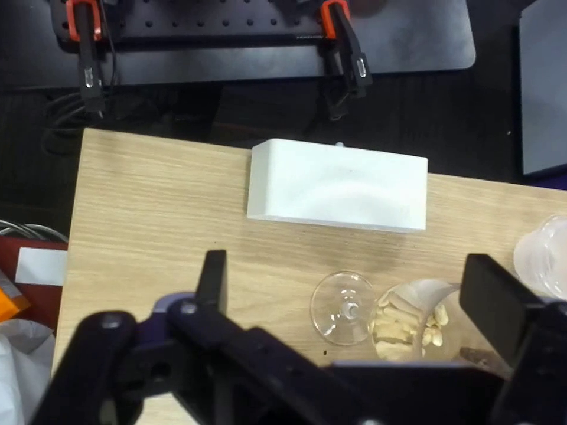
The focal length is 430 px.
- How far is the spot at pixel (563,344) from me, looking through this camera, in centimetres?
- Around 10 centimetres.
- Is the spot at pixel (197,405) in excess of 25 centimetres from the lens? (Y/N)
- N
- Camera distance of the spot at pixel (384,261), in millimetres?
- Close to 502 millimetres.
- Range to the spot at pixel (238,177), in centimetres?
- Somewhere near 46 centimetres.
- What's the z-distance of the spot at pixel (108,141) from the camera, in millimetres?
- Around 435 millimetres.
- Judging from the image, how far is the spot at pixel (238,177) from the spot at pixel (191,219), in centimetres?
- 7 centimetres
